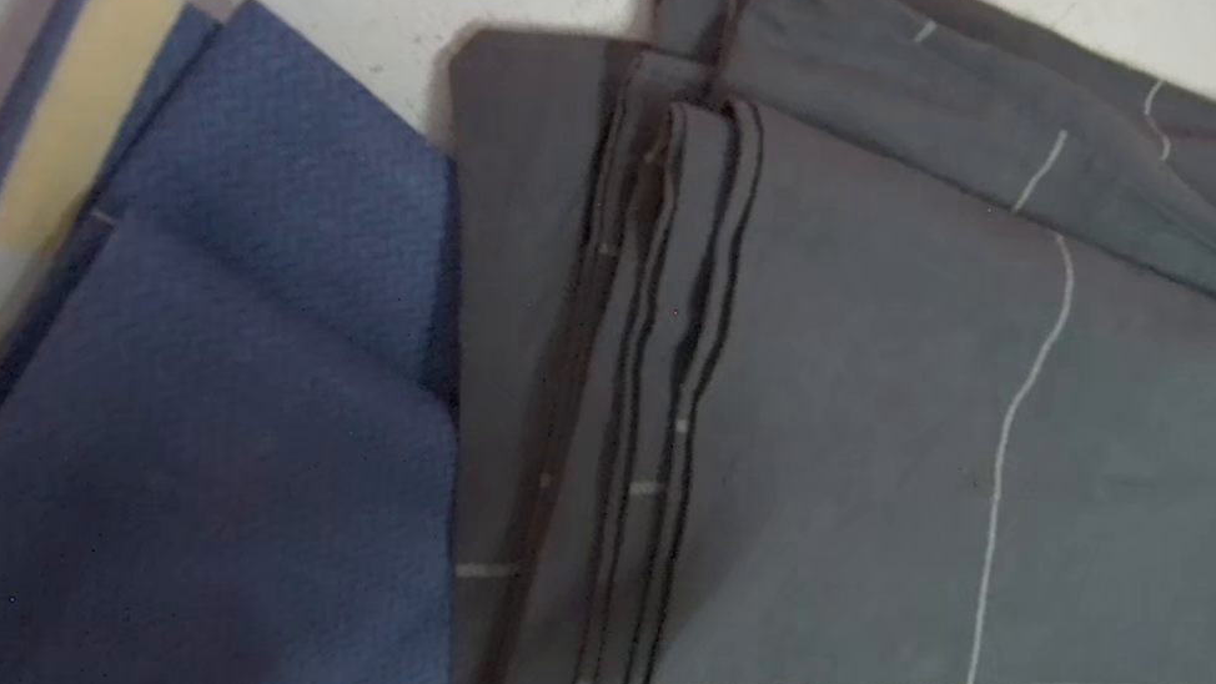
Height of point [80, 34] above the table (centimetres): 0
